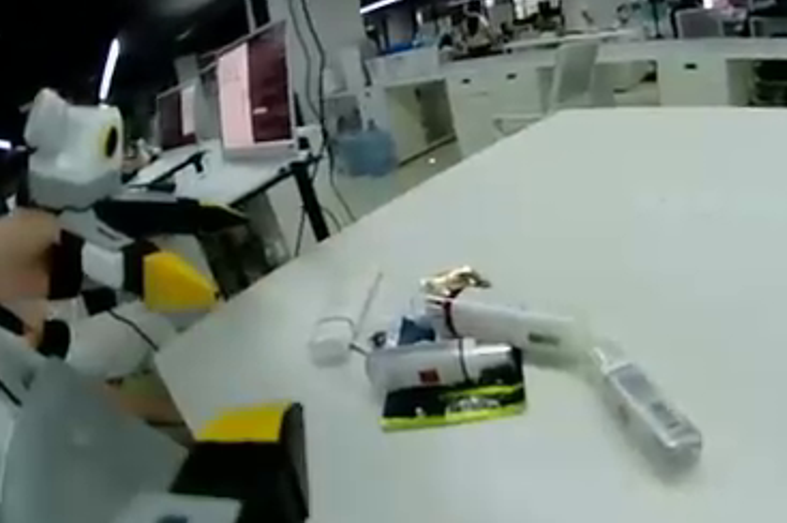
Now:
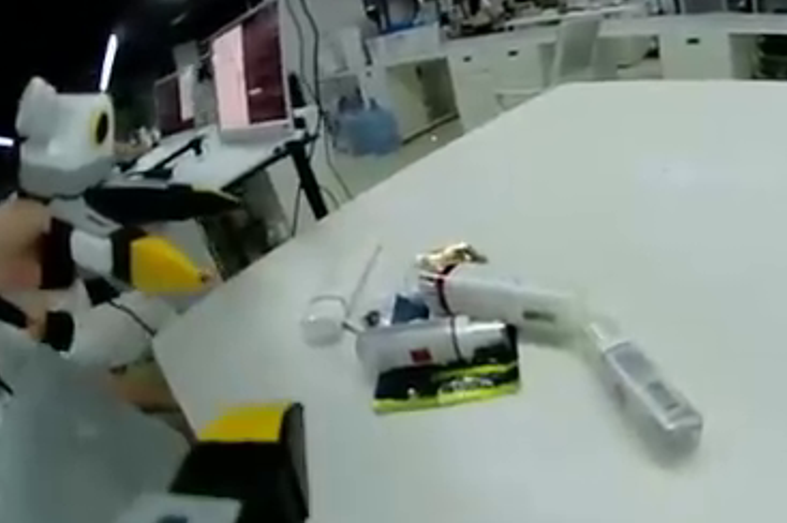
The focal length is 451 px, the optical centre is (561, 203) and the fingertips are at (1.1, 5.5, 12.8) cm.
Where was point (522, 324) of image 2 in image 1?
[527, 347]
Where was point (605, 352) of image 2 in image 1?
[609, 374]
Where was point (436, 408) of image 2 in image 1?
[443, 426]
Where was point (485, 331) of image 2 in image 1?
[491, 353]
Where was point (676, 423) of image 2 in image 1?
[677, 440]
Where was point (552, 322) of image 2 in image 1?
[555, 345]
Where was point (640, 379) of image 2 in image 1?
[643, 400]
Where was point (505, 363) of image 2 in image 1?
[510, 384]
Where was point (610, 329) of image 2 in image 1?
[612, 352]
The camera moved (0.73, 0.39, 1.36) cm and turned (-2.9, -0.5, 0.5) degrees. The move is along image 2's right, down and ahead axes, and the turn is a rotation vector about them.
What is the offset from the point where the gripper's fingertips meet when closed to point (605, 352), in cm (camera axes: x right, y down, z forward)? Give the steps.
Same point in image 1: (609, 374)
Lens distortion: small
Corrected for the turn = (609, 374) rotated by (2.9, 0.5, -0.5) degrees = (613, 348)
Shift in x = 613 - 605 = 8 px, too small to triangulate
Depth: about 28.6 cm
Right of the camera: about 2.9 cm
Down from the camera: about 9.9 cm
Offset = (right, down, depth) - fingertips = (2.9, 9.9, 28.6) - (1.1, 5.5, 12.8) = (1.8, 4.4, 15.8) cm
Between the fingers? no
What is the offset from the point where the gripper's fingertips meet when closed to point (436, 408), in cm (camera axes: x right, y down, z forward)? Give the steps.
Same point in image 1: (443, 426)
Lens distortion: noticeable, but triangulation still works here
Corrected for the turn = (443, 426) rotated by (2.9, 0.5, -0.5) degrees = (452, 399)
Shift in x = 452 - 436 = 16 px
Pixels from centre = 452 - 561 = -109 px
Depth = (focal length * move right - pixels from centre * move ahead) / shift = (451 * 0.73 - (-109) * 1.36) / 16 = (329.23 - (-148.24)) / 16 = 477.47 / 16 = 29.8 cm
Right of the camera: about -9.2 cm
Down from the camera: about 15.1 cm
Offset = (right, down, depth) - fingertips = (-9.2, 15.1, 29.8) - (1.1, 5.5, 12.8) = (-10.3, 9.6, 17.0) cm
Between the fingers? no
